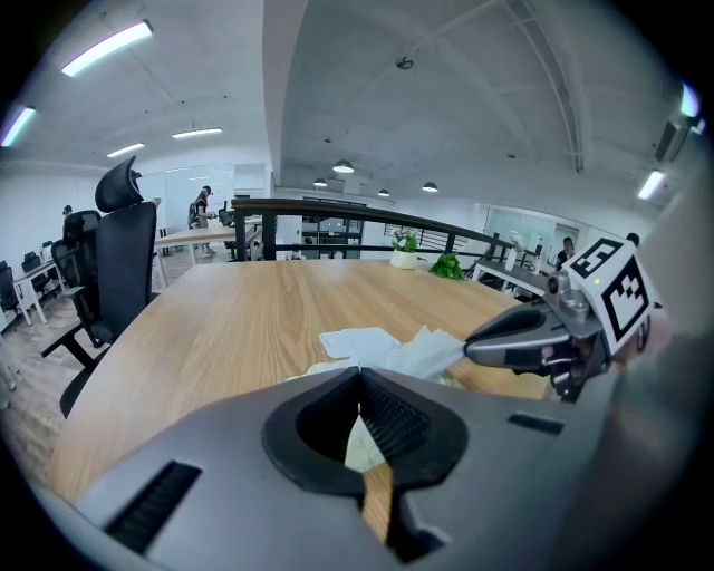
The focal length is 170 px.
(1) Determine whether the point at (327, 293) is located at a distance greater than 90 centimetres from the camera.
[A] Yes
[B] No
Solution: [B]
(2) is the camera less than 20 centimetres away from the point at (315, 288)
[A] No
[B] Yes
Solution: [A]
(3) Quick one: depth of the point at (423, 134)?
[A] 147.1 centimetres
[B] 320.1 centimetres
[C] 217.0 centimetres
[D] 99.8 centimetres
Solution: [B]
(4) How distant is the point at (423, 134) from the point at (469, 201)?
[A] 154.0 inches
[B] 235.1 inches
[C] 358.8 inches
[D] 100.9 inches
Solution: [D]
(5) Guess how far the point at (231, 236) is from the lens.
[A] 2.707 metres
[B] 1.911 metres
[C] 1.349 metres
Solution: [C]
